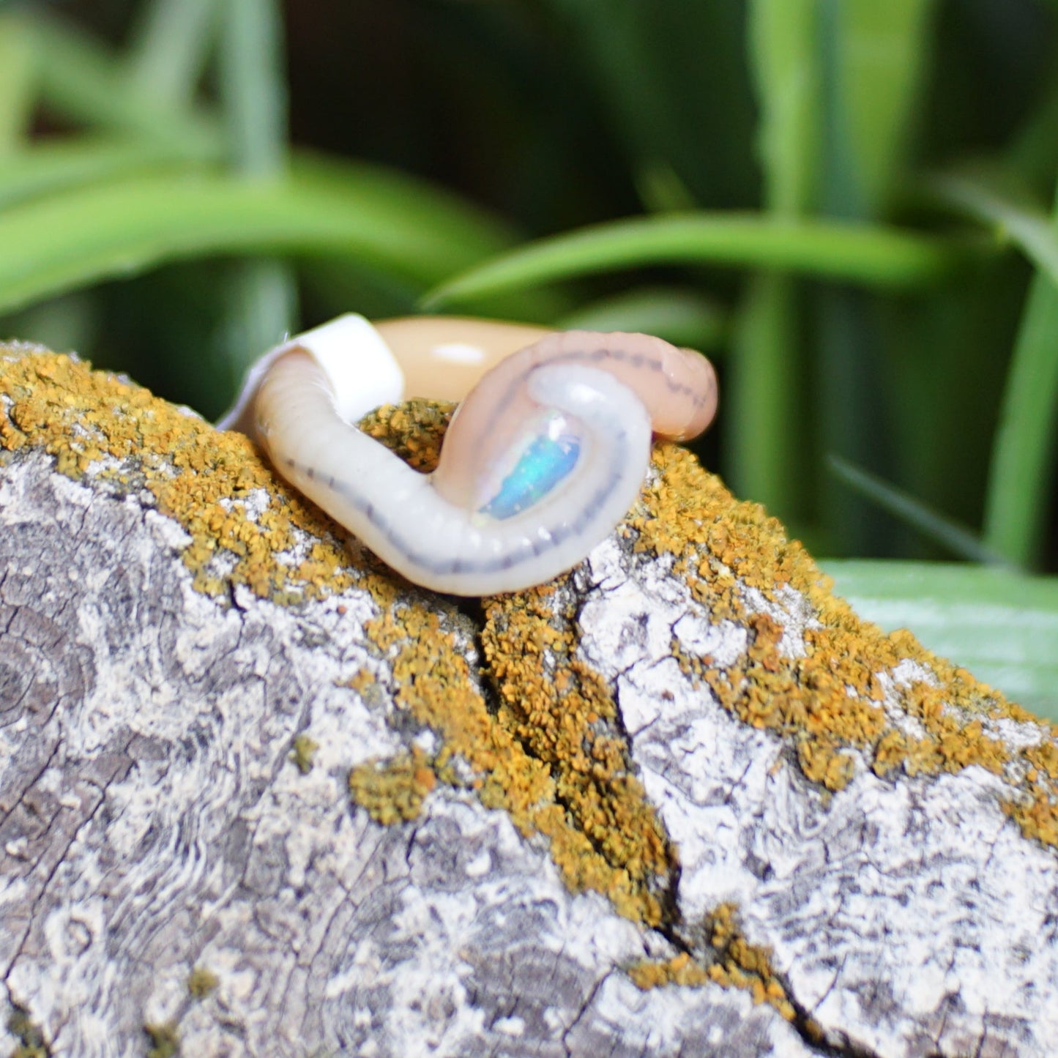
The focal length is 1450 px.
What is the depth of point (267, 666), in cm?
6.8
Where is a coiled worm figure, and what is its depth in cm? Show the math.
Pixel: (493, 451)
Edges: (222, 425), (701, 430)
Apparent span = √((701 - 222)² + (430 - 425)²) = 479 px
Real span ≈ 2.3 cm
Depth = focal length × real span / apparent span = 1450 × 2.3 / 479 = 7.0 cm
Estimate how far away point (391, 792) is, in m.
0.067
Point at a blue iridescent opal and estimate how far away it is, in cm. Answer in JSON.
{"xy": [534, 475], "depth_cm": 6.9}
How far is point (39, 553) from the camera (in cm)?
7.0
